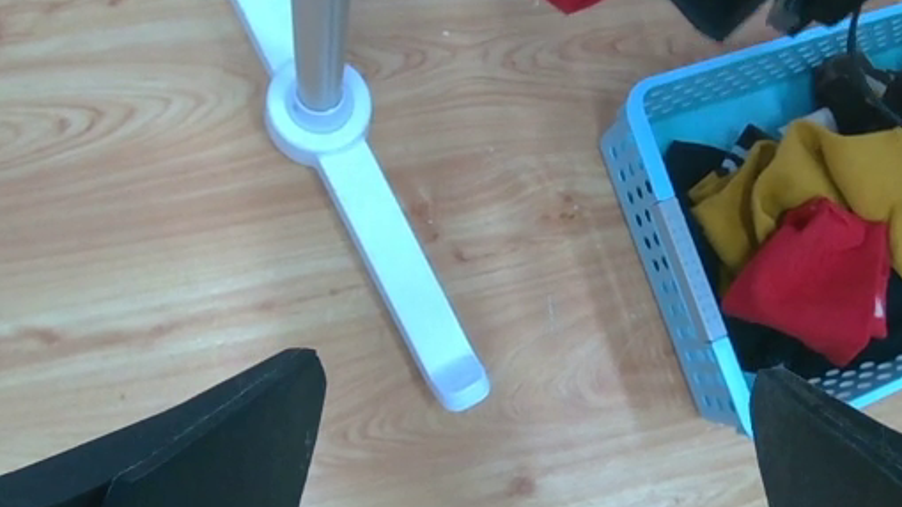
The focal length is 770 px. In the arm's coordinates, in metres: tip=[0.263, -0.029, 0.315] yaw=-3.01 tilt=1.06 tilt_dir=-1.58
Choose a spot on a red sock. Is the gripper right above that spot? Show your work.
Red sock: pixel (807, 289)
Going straight down, the gripper lands at: (402, 392)
Gap right in the picture ≈ 0.221 m
Gap up in the picture ≈ 0.063 m
Picture right, in the arm's axes = (cos(yaw), sin(yaw)) = (cos(-3.01), sin(-3.01)) = (-0.991, -0.131)
Picture up, in the arm's axes = (-sin(yaw), cos(yaw)) = (0.131, -0.991)
Move = gap right × picture right + gap up × picture up = 0.221 × (-0.991, -0.131) + 0.063 × (0.131, -0.991) = (-0.211, -0.091) m
Goal = tip + move = (0.263, -0.029) + (-0.211, -0.091) = (0.052, -0.120) m
Length of the move = √((-0.211)² + (-0.091)²) = 0.230 m
Lined up (within 0.02 m)? 0.230 ≥ 0.02, so no
